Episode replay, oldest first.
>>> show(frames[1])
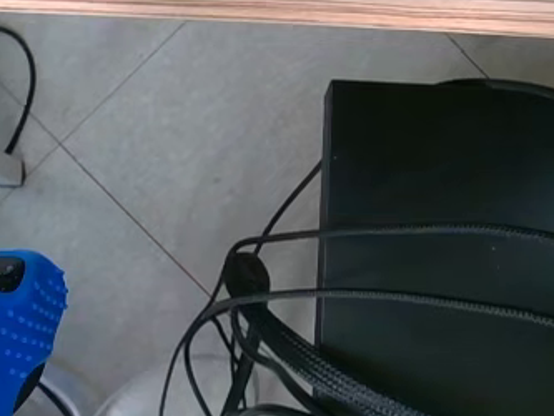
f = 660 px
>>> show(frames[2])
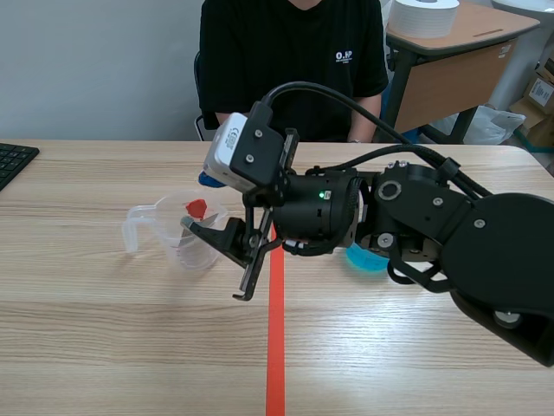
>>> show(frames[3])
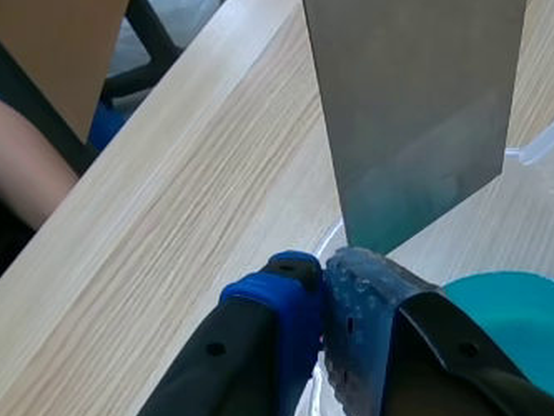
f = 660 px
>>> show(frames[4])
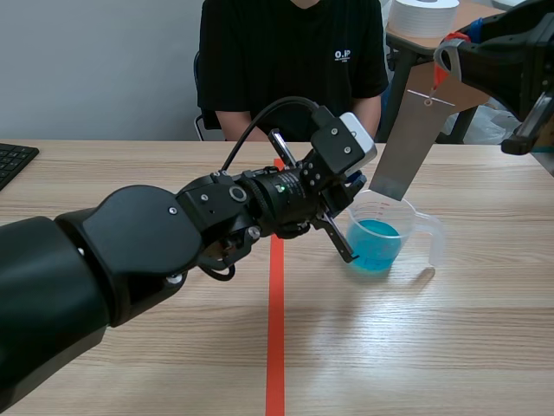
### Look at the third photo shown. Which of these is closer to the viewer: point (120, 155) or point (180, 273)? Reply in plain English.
Point (180, 273) is the nearer one.

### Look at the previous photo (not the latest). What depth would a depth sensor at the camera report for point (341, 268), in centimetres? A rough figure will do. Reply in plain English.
It's about 10 cm away.

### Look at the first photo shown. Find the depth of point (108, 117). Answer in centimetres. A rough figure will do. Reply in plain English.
That's 83 cm.

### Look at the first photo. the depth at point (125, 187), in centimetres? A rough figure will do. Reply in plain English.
Roughly 82 cm.

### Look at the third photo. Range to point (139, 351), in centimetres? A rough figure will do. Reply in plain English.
About 32 cm.

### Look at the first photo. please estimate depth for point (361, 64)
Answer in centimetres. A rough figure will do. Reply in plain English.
Looks like 84 cm.

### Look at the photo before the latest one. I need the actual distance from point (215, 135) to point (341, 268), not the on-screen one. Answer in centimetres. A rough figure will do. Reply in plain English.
31 cm

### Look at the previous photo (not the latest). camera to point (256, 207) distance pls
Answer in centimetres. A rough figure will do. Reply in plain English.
That's 35 cm.

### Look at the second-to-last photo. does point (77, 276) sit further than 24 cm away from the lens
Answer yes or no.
Yes

